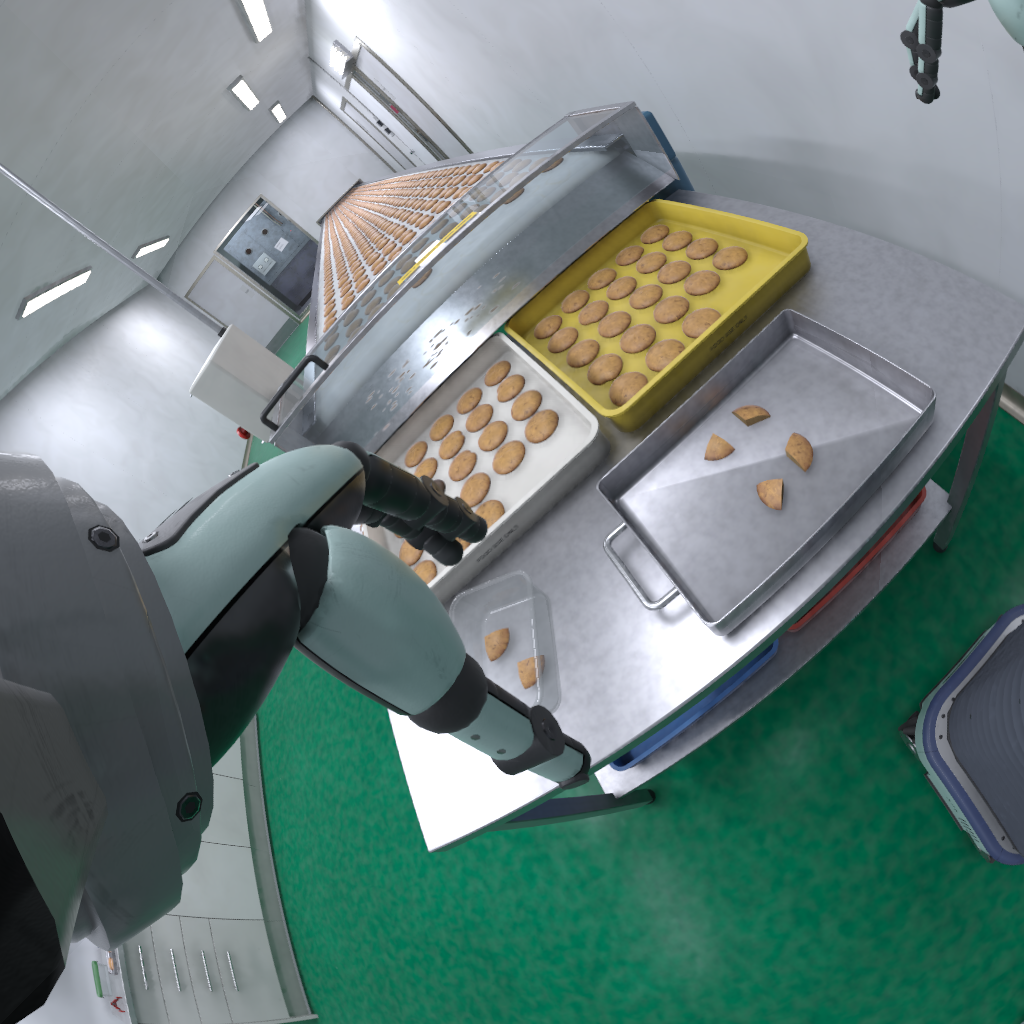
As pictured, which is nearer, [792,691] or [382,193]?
[792,691]

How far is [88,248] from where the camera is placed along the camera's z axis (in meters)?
2.40

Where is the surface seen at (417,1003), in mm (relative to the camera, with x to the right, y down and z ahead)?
(-342, 1778, 1007)

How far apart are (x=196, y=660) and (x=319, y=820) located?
234.5 centimetres

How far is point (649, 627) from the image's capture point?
0.50 meters

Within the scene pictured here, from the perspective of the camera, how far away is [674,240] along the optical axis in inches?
30.06

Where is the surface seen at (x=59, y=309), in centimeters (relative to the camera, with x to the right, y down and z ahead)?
(-414.6, -185.5, 258.8)

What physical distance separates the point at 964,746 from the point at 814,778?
44.9 cm

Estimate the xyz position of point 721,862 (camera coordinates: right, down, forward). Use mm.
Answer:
(517, 864, 854)

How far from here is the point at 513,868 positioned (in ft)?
3.79

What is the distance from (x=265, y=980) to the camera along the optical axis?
3.735 ft

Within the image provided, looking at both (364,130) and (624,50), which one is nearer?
(624,50)

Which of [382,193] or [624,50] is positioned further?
[382,193]

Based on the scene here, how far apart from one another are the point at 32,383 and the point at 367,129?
17.841ft

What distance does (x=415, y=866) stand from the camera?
52.80 inches

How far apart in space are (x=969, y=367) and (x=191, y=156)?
589.3 centimetres

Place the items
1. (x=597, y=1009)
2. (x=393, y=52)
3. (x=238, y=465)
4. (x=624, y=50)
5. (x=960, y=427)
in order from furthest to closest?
1. (x=238, y=465)
2. (x=393, y=52)
3. (x=624, y=50)
4. (x=597, y=1009)
5. (x=960, y=427)

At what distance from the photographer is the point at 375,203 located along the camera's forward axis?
2.77 metres

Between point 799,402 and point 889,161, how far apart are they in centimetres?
95.3

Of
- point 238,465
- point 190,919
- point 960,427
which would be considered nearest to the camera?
point 960,427

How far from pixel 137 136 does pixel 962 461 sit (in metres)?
4.47

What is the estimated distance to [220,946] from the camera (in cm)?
113.9

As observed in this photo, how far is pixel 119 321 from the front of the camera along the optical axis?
4384 mm
